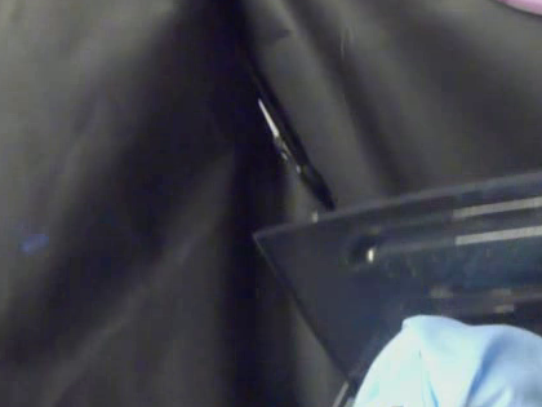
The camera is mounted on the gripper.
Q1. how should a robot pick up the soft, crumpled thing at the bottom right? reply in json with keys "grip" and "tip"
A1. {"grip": "gentle pinch on a fold", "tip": "lift slowly so it doesn't snag on anything nearby"}

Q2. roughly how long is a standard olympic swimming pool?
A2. 50 metres

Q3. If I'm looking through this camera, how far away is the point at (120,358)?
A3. Approx. 12.5 inches.

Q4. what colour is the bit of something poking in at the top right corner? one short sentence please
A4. it's pink.

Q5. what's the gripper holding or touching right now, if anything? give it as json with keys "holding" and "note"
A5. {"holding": null, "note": "can't tell for sure, no gripper fingers are clearly seen closed on anything"}

